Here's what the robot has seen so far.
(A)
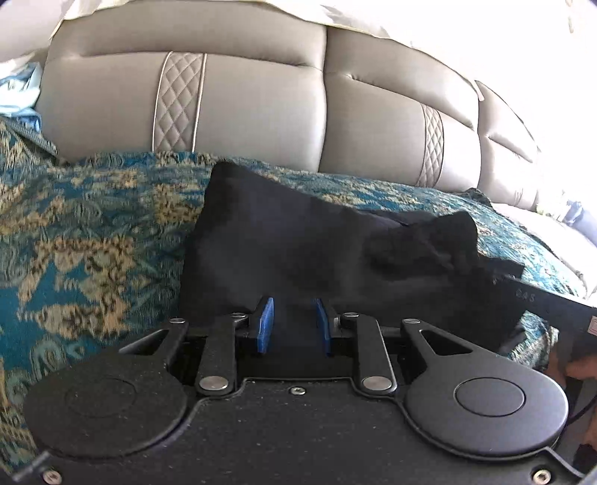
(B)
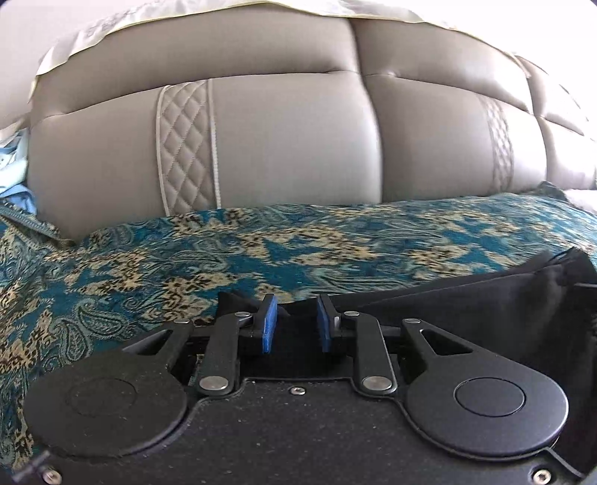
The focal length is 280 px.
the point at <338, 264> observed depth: 0.244 metres
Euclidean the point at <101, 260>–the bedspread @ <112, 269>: 0.050 metres
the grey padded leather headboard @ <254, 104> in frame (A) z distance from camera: 0.509 metres
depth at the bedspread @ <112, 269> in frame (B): 0.259 metres
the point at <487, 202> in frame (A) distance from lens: 0.735 metres
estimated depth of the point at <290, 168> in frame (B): 0.414 metres
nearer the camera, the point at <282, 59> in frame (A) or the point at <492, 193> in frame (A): the point at <282, 59> in frame (A)
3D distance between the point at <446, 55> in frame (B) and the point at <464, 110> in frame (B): 0.141 metres
